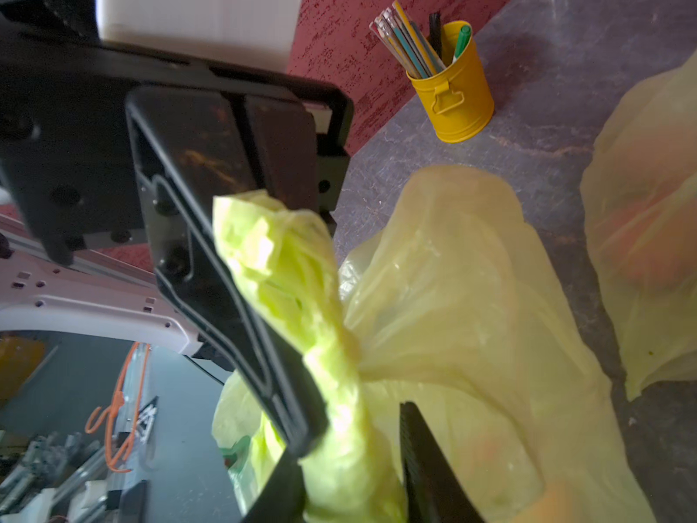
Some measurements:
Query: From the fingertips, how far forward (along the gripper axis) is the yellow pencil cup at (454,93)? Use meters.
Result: The yellow pencil cup at (454,93) is 0.374 m ahead.
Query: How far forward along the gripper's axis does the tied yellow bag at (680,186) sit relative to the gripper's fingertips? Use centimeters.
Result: Something like 12.6 cm.
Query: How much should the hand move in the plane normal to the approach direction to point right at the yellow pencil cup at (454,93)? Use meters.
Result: To line the gripper up with the yellow pencil cup at (454,93) in its own frame, it should move 0.124 m to the right and 0.094 m up.
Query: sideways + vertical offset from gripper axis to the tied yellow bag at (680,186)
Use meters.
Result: The sideways and vertical offset from the gripper's axis to the tied yellow bag at (680,186) is 0.207 m to the right and 0.041 m up.
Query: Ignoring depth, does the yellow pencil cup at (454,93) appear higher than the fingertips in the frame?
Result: Yes.
